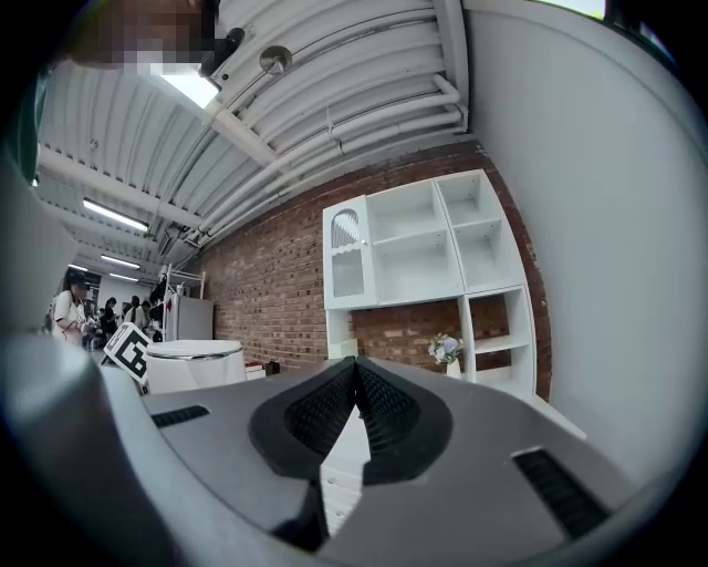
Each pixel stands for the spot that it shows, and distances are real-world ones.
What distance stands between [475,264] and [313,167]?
1.557 meters

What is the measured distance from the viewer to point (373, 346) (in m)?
1.102

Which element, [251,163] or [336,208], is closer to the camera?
[336,208]

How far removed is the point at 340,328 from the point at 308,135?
6.146 ft

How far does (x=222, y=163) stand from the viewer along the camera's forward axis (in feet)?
4.921

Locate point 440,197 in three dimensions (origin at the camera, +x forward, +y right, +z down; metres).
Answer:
(0.799, 0.460, -0.428)

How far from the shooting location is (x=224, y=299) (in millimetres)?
2026

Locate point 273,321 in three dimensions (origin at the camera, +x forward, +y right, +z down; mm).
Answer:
(1520, -807, 444)

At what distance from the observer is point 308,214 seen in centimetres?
163.0

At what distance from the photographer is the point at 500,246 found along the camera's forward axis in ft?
2.383

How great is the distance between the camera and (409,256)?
3.466 feet

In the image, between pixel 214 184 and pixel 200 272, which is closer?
pixel 214 184

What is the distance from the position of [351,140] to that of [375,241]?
102.5 centimetres

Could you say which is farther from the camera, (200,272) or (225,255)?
(200,272)

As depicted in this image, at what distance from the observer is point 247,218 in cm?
212.7

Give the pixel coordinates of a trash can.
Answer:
[194, 366]

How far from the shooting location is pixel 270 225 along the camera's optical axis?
1.874 m

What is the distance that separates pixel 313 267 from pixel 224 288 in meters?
1.705
